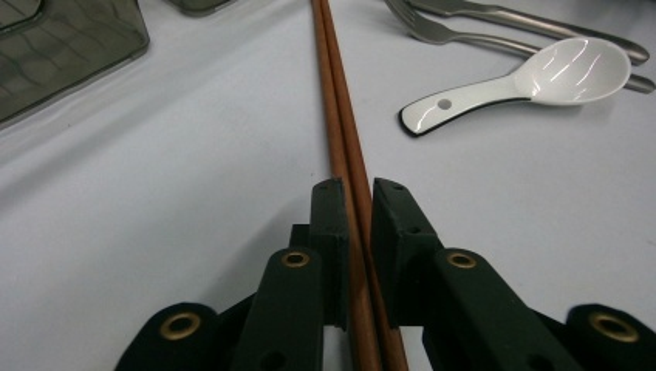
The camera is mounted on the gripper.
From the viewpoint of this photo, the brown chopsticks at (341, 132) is 0.147 meters away.
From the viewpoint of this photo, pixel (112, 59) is 0.145 meters away.
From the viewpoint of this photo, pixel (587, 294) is 0.127 meters away.
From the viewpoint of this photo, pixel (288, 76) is 0.163 meters away.
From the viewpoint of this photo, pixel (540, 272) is 0.129 meters away.
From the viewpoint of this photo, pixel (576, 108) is 0.185 meters away.
